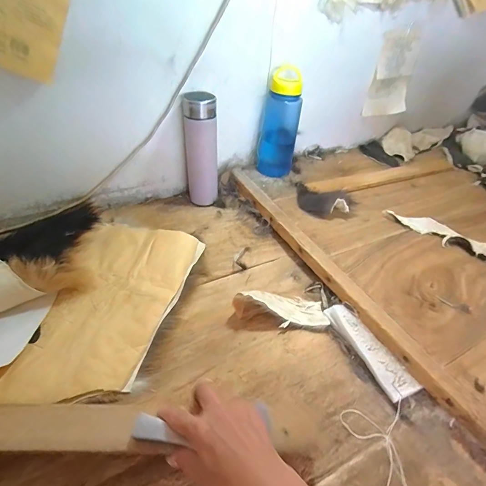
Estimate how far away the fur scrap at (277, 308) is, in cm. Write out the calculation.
Edge pixels: (232, 304), (329, 320)
Actual size ≈ 15.6 cm
Size in the image = sqrt((329 - 232)^2 + (320 - 304)^2) = 98 px
Focal length ≈ 310 px
Distance from the camera = focal length * actual size / size in the image = 310 * 15.6 / 98 = 49.3 cm
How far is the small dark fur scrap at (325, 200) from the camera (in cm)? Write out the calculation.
Edge pixels: (296, 192), (356, 204)
Actual size ≈ 12.8 cm
Size in the image = sqrt((356 - 296)^2 + (204 - 192)^2) = 61 px
Distance from the camera = focal length * actual size / size in the image = 310 * 12.8 / 61 = 65.0 cm
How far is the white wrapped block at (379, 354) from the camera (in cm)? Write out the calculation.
Edge pixels: (328, 308), (409, 396)
Actual size ≈ 17.1 cm
Size in the image = sqrt((409 - 328)^2 + (396 - 308)^2) = 120 px
Distance from the camera = focal length * actual size / size in the image = 310 * 17.1 / 120 = 44.2 cm
